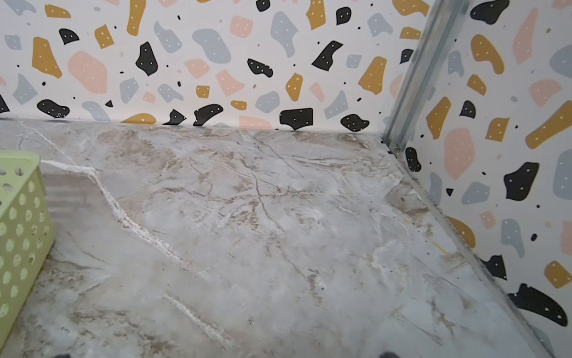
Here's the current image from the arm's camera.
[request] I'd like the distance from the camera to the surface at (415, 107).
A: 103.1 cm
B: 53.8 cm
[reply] B
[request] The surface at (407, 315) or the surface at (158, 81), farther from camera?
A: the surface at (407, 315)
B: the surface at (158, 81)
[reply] B
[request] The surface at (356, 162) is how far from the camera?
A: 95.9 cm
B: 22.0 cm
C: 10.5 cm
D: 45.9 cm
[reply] D
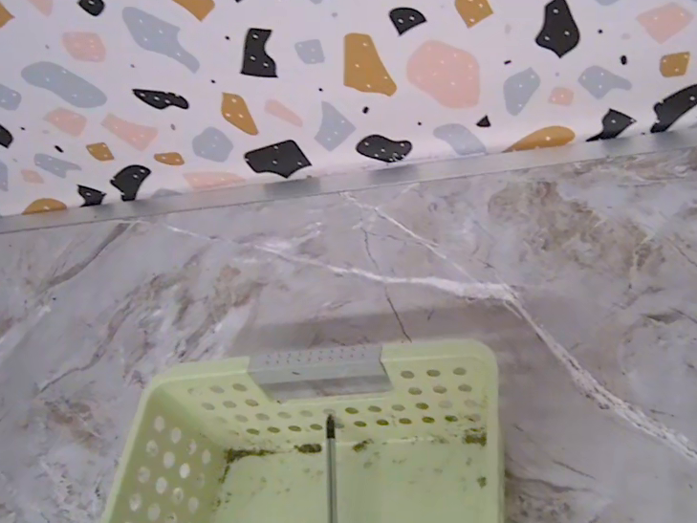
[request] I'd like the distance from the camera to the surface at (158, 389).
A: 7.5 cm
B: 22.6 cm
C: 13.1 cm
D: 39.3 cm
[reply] D
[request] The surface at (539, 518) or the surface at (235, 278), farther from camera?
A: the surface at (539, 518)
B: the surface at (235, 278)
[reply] B
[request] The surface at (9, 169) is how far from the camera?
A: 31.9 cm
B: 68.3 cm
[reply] B
